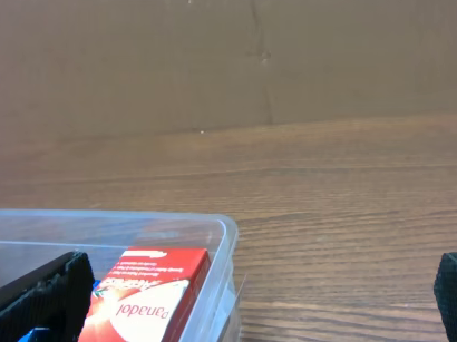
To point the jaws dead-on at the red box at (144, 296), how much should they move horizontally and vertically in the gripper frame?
left 75 mm, then down 120 mm

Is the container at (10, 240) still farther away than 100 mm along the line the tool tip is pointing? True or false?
true

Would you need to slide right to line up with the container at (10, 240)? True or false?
false

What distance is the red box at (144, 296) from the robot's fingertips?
around 173 mm

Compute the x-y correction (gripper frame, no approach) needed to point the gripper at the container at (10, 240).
left 229 mm, then down 149 mm

